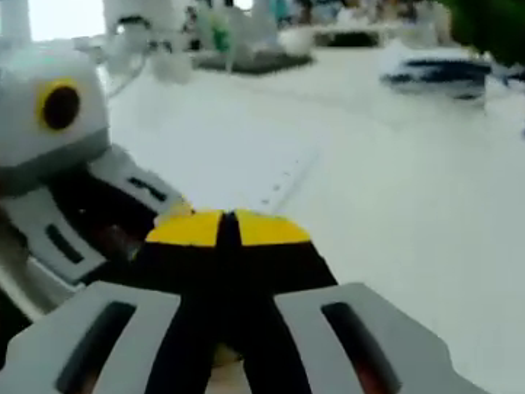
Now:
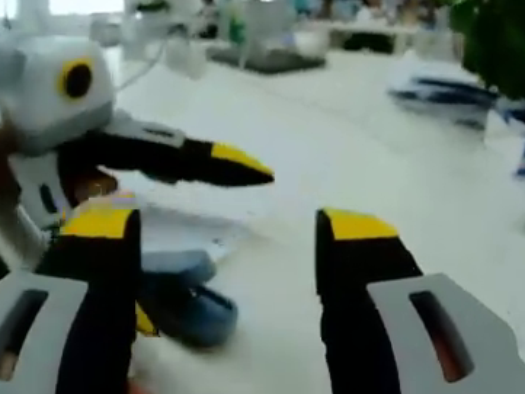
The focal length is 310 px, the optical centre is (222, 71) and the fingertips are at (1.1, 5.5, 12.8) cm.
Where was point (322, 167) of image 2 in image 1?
[325, 149]
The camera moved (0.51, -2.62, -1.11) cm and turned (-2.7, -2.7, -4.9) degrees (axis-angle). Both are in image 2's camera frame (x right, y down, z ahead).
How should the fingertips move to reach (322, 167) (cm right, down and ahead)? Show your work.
In image 1: (325, 149)
Lens distortion: too large to triangulate
Depth ≈ 30.6 cm
Right of the camera ≈ 10.6 cm
Down from the camera ≈ 10.2 cm
From the fingertips = (right, down, depth) − fingertips = (10.6, 10.2, 30.6) − (1.1, 5.5, 12.8) = (9.5, 4.7, 17.8) cm
Between the fingers? no
